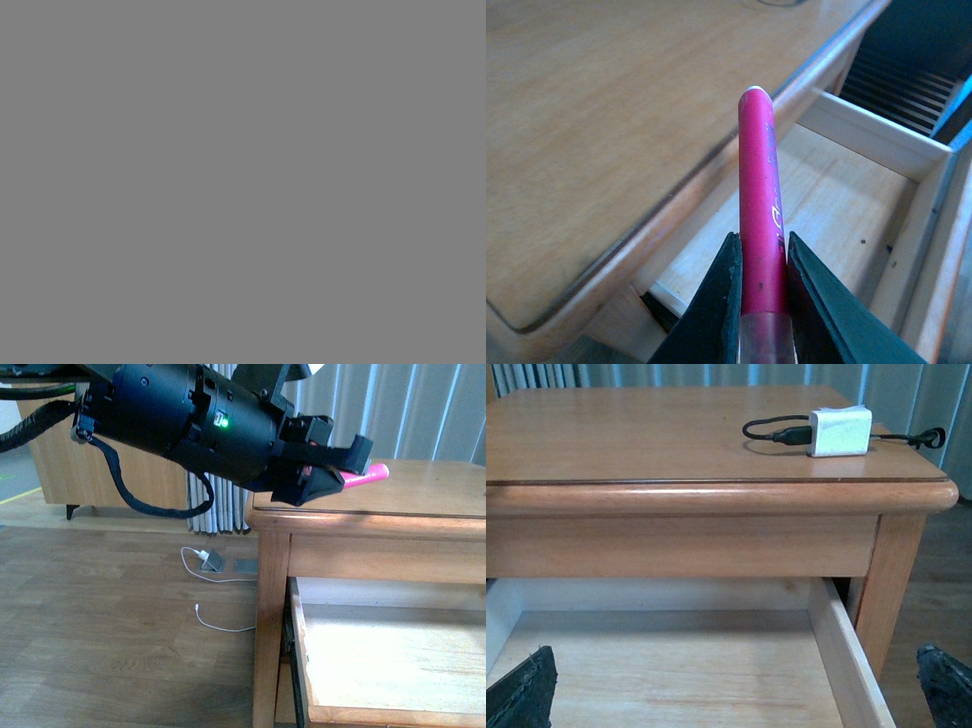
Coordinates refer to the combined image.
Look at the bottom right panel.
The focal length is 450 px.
[request] camera to the drawer seen at <671, 676> distance pls
In centimetres, please.
[reply] 42.4 centimeters
[request] Looking at this photo, what's the depth of the white charger block seen at <839, 430>? In centimetres, please.
[reply] 37.0 centimeters
[request] How far back from the lens is the spot at <612, 376>? In centimetres, please.
[reply] 121.5 centimeters
[request] Guess how far the spot at <863, 365> is from the lens. In centimetres, please.
[reply] 118.5 centimeters
